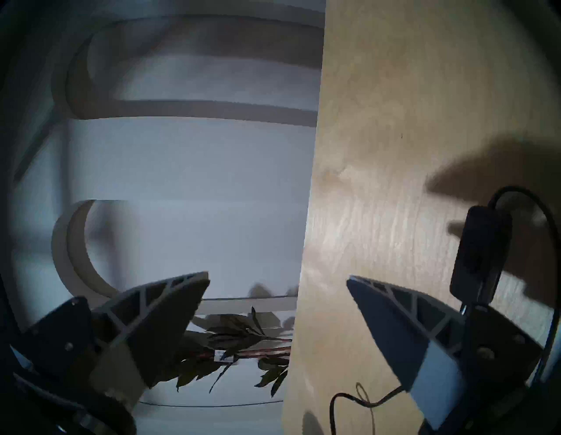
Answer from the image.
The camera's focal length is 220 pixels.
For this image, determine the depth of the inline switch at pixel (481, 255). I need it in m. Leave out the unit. 0.101
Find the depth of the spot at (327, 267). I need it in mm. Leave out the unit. 338
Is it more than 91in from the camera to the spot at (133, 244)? no
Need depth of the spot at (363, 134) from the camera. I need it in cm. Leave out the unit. 24.3
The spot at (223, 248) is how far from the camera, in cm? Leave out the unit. 155.4
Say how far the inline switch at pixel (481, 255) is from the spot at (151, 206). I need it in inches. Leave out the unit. 64.9
